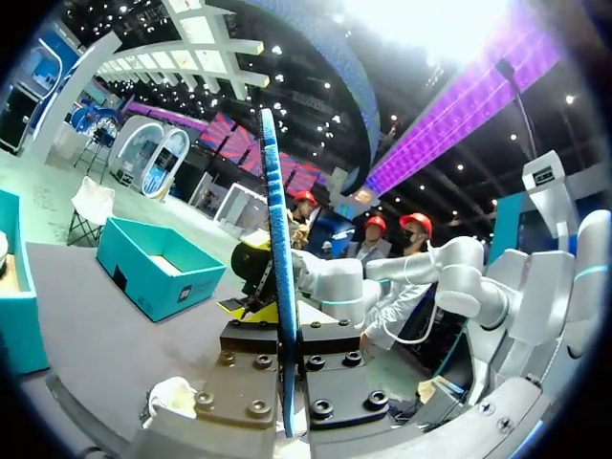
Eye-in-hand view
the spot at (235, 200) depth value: 6852 millimeters
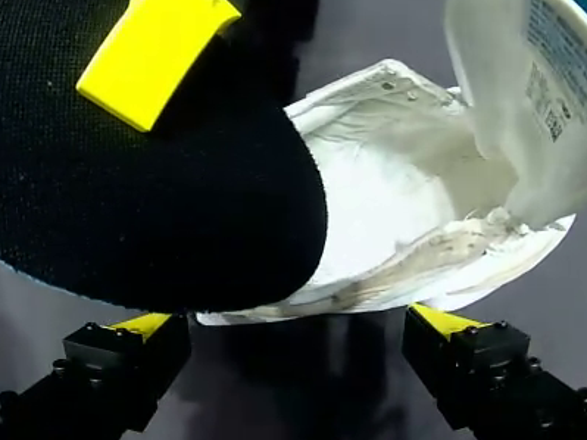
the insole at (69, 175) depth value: 47 millimeters
